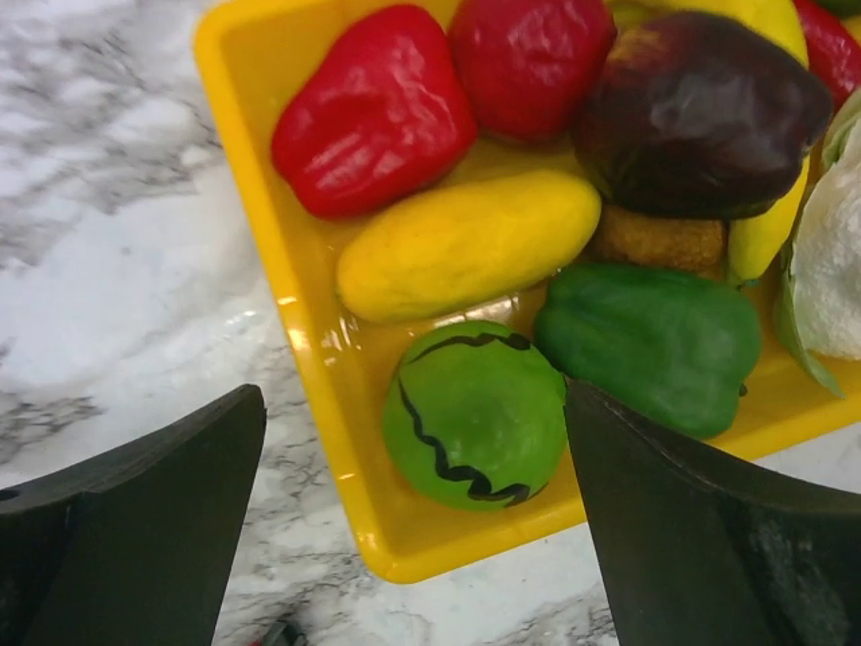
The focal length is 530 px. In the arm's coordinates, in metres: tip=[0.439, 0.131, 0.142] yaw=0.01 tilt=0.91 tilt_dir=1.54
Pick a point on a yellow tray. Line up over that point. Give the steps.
Yellow tray: pixel (299, 337)
Spot straight below the gripper: (411, 382)
Offset right in the image: about -0.045 m
Offset up in the image: about 0.018 m
Image right, in the arm's axes = (cos(yaw), sin(yaw)) = (cos(0.01), sin(0.01)) = (1.000, 0.010)
Image up, in the arm's axes = (-sin(yaw), cos(yaw)) = (-0.010, 1.000)
Move = offset right * image right + offset up * image up = -0.045 * (1.000, 0.010) + 0.018 * (-0.010, 1.000) = (-0.045, 0.018) m
New position = tip + move = (0.439, 0.131) + (-0.045, 0.018) = (0.394, 0.149) m
Distance to move = sqrt((-0.045)^2 + 0.018^2) = 0.048 m
Lined up before moving (within 0.02 m)? 0.048 >= 0.02, so no
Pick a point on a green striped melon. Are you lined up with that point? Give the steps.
Green striped melon: pixel (474, 411)
Spot straight below the gripper: (411, 382)
Offset right in the image: about 0.023 m
Offset up in the image: about -0.010 m
Image right, in the arm's axes = (cos(yaw), sin(yaw)) = (cos(0.01), sin(0.01)) = (1.000, 0.010)
Image up, in the arm's axes = (-sin(yaw), cos(yaw)) = (-0.010, 1.000)
Move = offset right * image right + offset up * image up = 0.023 * (1.000, 0.010) + (-0.010) * (-0.010, 1.000) = (0.023, -0.010) m
New position = tip + move = (0.439, 0.131) + (0.023, -0.010) = (0.462, 0.121) m
Distance to move = sqrt(0.023^2 + (-0.010)^2) = 0.025 m
Lined up (within 0.02 m)? 0.025 >= 0.02, so no
